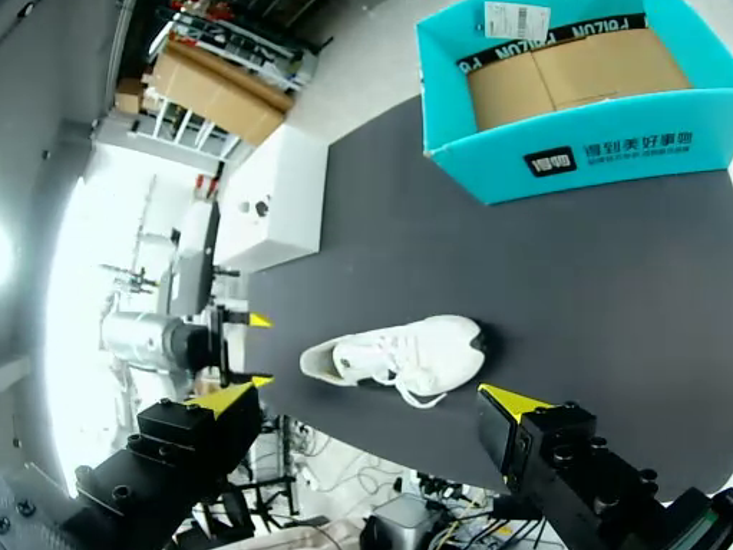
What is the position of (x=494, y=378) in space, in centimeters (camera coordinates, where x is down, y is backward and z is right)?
(13.7, -36.4, 17.1)

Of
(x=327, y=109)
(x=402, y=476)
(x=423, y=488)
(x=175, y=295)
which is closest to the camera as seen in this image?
(x=423, y=488)

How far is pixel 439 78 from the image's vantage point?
369 millimetres

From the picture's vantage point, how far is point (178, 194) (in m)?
4.34

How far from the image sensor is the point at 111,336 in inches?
17.48

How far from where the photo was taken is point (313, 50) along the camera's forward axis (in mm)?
2933

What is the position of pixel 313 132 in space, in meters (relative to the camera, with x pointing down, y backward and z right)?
(-1.286, -2.510, -0.480)

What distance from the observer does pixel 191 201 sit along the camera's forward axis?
14.877 feet

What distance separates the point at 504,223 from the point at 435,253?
0.397ft

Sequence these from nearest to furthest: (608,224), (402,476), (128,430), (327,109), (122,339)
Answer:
(608,224), (122,339), (402,476), (128,430), (327,109)

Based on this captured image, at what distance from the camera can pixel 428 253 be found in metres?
0.48

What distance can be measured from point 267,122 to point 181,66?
1296 millimetres

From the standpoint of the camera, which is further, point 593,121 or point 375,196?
point 375,196

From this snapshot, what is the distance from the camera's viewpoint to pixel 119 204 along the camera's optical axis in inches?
139.32

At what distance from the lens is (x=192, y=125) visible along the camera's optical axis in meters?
4.25

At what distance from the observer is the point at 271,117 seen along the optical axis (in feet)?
10.02

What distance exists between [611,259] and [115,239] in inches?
207.65

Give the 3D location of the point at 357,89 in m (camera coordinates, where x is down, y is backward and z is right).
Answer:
(-1.519, -2.163, -0.072)

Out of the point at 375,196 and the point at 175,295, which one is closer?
the point at 375,196

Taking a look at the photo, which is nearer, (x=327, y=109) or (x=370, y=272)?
(x=370, y=272)

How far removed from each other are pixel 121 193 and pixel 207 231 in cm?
368.6

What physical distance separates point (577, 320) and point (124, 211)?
17.535 ft

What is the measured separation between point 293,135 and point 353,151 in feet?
0.51
